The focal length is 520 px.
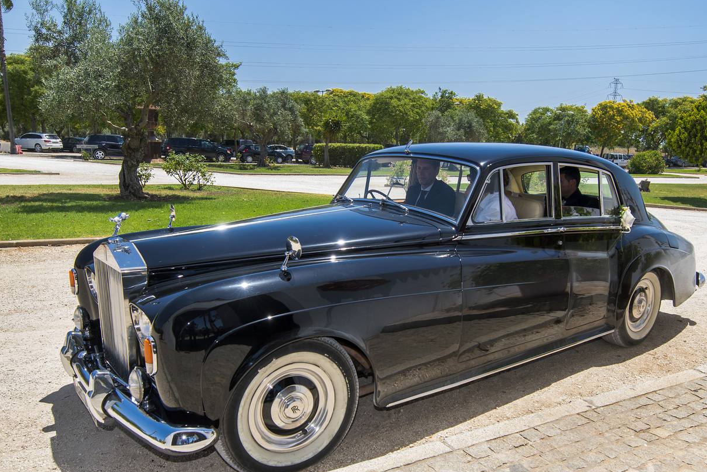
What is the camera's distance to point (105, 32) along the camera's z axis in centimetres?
1524

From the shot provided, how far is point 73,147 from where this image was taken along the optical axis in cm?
4676

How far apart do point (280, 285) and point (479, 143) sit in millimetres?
2332

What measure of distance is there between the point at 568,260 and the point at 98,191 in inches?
642

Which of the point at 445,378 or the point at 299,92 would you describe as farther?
the point at 299,92

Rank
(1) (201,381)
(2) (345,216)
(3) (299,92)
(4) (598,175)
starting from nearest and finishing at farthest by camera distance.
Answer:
(1) (201,381)
(2) (345,216)
(4) (598,175)
(3) (299,92)

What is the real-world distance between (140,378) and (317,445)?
1.04 m

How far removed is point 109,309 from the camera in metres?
3.19

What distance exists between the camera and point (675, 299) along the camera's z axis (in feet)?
16.7

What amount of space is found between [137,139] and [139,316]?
1344cm

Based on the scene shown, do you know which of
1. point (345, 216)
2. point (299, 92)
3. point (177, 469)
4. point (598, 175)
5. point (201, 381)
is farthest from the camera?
point (299, 92)

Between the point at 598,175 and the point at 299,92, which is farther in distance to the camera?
the point at 299,92

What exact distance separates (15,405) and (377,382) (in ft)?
8.39

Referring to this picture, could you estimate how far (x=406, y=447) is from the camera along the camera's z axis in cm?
328

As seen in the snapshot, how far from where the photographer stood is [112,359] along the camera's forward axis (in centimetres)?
324

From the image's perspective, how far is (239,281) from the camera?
2.78 meters

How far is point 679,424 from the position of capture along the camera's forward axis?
3.51 metres

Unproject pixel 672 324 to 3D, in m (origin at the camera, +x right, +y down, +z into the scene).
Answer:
(3.46, 0.96, 5.60)

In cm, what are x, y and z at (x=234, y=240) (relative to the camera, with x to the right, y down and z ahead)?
(-74, 3, 328)

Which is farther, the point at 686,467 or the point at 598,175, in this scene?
the point at 598,175

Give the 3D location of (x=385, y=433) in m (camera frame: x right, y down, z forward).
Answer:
(0.21, 1.30, 3.47)

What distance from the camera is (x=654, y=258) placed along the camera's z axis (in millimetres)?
4682

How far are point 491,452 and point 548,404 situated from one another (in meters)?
0.93
